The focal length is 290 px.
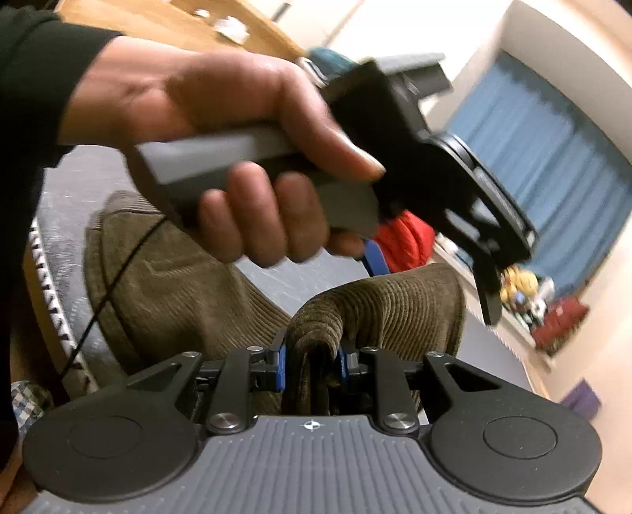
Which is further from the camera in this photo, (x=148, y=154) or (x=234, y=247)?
(x=234, y=247)

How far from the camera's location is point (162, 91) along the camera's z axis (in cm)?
9.3

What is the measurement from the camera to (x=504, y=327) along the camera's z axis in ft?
4.403

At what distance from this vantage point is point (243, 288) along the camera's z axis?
37.1cm

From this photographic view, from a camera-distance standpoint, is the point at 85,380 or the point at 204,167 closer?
the point at 204,167

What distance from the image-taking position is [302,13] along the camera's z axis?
1.173 meters

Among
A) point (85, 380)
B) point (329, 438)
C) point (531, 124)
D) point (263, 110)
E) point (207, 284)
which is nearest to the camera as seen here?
point (329, 438)

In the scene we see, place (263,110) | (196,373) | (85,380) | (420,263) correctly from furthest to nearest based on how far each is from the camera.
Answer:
(420,263) > (85,380) > (263,110) > (196,373)

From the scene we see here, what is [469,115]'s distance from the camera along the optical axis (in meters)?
1.787

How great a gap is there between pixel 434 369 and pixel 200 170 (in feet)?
0.343

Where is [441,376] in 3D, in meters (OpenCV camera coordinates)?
(0.037, 0.032, 0.077)

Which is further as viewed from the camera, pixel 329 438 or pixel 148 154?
pixel 148 154

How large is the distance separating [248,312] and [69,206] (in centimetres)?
33.9

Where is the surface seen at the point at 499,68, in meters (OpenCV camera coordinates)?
(1.468, -1.585, 1.604)

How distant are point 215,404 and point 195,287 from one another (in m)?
0.269

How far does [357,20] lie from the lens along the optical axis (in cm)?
139.2

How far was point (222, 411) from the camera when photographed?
0.060 meters

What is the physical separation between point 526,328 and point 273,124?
5.718 feet

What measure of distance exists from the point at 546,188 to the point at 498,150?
18.34 inches

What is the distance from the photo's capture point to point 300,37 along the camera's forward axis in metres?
1.330

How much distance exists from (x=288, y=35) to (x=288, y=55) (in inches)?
5.44

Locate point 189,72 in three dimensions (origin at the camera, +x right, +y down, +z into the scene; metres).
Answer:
(-0.050, -0.078, 0.091)

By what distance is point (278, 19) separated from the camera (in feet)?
3.642
